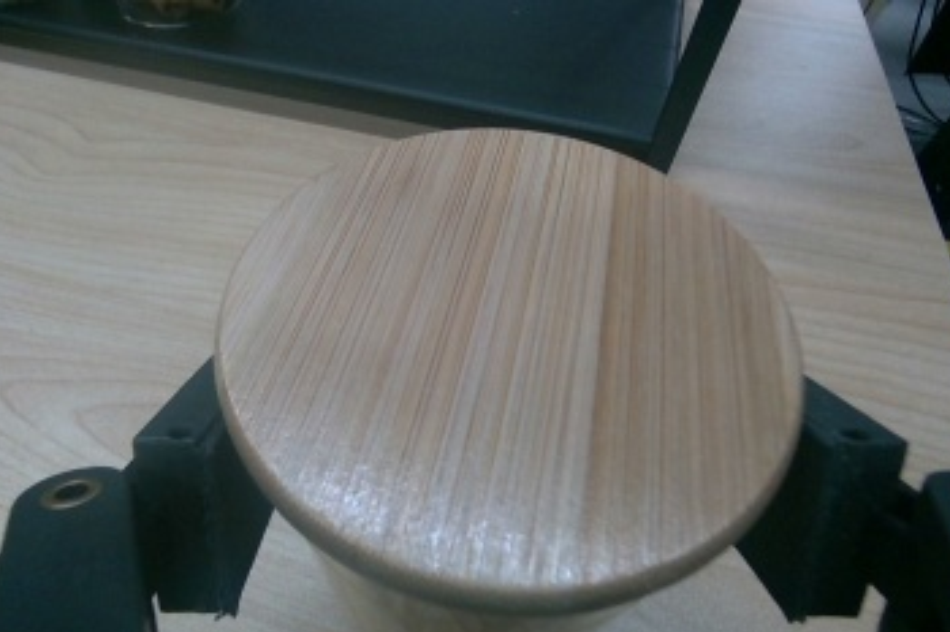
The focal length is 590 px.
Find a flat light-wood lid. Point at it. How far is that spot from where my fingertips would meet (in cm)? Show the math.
Where the fingertips would meet: pixel (478, 360), depth ≈ 11.2 cm
Flat light-wood lid: pixel (508, 359), depth ≈ 7.0 cm
Forward = object depth - fingertip depth = 7.0 - 11.2 = -4.2 cm
Right of the fingertips ≈ 0.0 cm
Down from the fingertips ≈ -0.3 cm
Total distance = sqrt(forward^2 + right^2 + down^2) = sqrt((-4.2)^2 + 0.0^2 + (-0.3)^2) = 4.2 cm
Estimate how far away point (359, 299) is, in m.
0.075
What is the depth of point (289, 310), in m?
0.074
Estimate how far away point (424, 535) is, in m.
0.056
